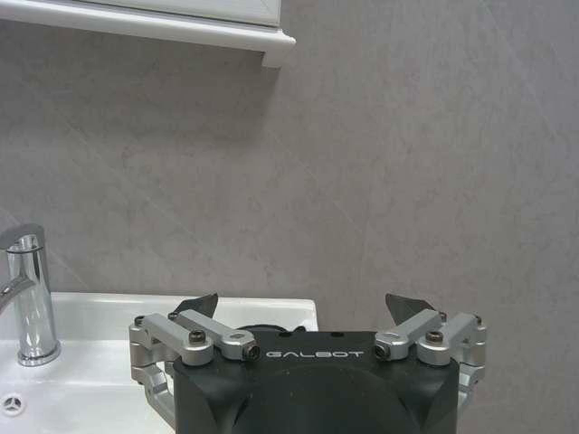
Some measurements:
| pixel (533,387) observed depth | 73cm |
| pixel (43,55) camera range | 48cm |
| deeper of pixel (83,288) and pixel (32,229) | pixel (83,288) |
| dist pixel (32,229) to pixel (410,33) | 61cm |
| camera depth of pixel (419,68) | 56cm |
